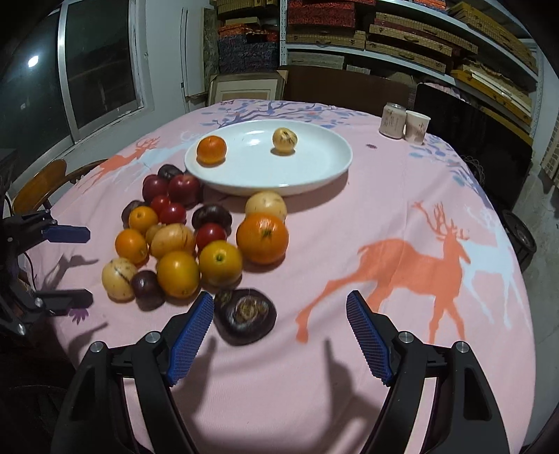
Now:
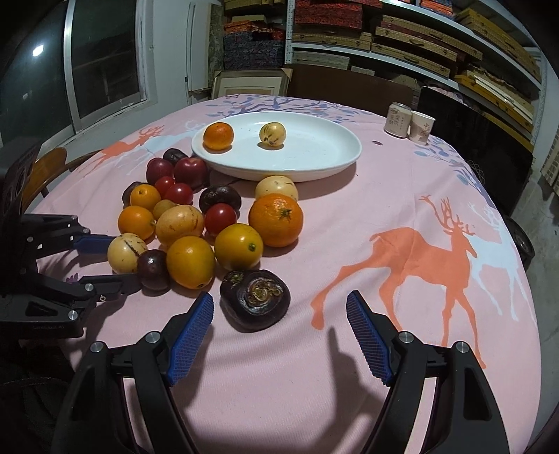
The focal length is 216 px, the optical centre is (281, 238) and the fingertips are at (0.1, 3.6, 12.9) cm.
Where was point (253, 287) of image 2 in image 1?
[240, 305]
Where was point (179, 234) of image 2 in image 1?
[170, 250]
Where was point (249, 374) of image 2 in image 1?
[239, 383]
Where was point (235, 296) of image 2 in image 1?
[224, 314]
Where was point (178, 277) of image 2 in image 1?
[170, 289]
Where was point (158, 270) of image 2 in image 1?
[150, 286]
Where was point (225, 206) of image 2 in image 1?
[215, 226]
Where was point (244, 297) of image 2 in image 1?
[232, 315]
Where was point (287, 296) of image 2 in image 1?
[273, 313]
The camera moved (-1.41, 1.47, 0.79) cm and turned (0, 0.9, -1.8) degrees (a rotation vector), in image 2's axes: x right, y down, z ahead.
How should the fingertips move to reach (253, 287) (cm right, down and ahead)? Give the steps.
Same point in image 1: (240, 305)
Lens distortion: small
With the camera's turn undone = (240, 305) rotated by (0, -0.9, 1.8) degrees = (234, 304)
Parallax in x = 234 - 253 = -19 px
Pixels from centre = 234 - 281 = -47 px
Depth = (focal length * move right - pixels from centre * move ahead) / parallax = (216 * (-1.41) - (-47) * 0.79) / (-19) = (-304.56 - (-37.13)) / (-19) = -267.43 / (-19) = 14.1 cm
Right of the camera = (x - centre x) * depth / focal length = (253 - 281) * 14.1 / 216 = -1.8 cm
Down from the camera = (y - centre y) * depth / focal length = (287 - 238) * 14.1 / 216 = 3.2 cm
From the fingertips = (right, down, depth) - fingertips = (-1.8, 3.2, 14.1) - (0.1, 3.6, 12.9) = (-1.9, -0.4, 1.2) cm
Between the fingers? maybe
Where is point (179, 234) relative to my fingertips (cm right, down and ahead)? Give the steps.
Same point in image 1: (170, 250)
Lens distortion: too large to triangulate
Depth ≈ 15.7 cm
Right of the camera ≈ -8.1 cm
Down from the camera ≈ -0.3 cm
From the fingertips = (right, down, depth) - fingertips = (-8.1, -0.3, 15.7) - (0.1, 3.6, 12.9) = (-8.2, -3.9, 2.8) cm
Between the fingers? no
